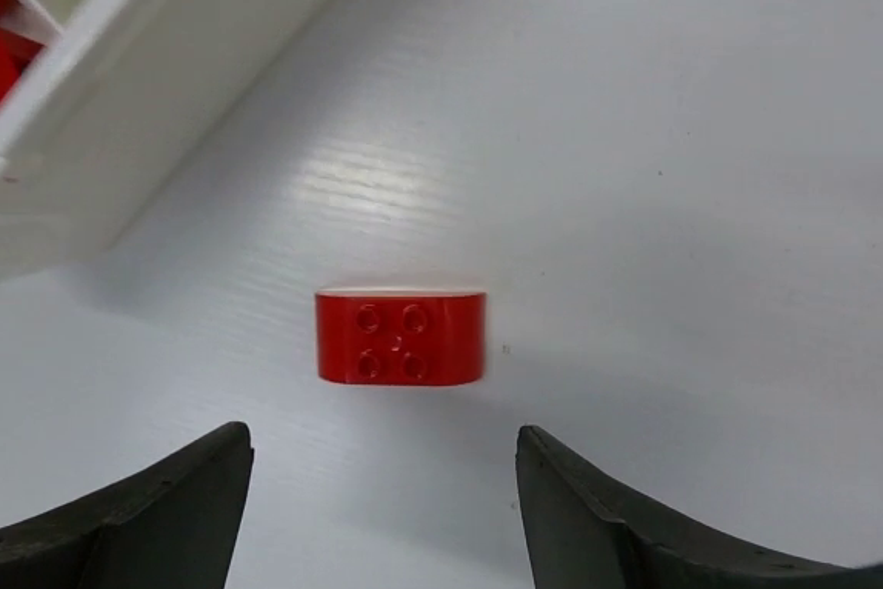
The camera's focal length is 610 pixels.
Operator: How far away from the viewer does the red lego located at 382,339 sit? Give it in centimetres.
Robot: It's about 21.2 cm away.
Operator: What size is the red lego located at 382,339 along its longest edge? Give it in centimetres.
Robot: Roughly 6.0 cm at its longest.
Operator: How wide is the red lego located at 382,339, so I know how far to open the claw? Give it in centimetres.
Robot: 3.3 cm or so.
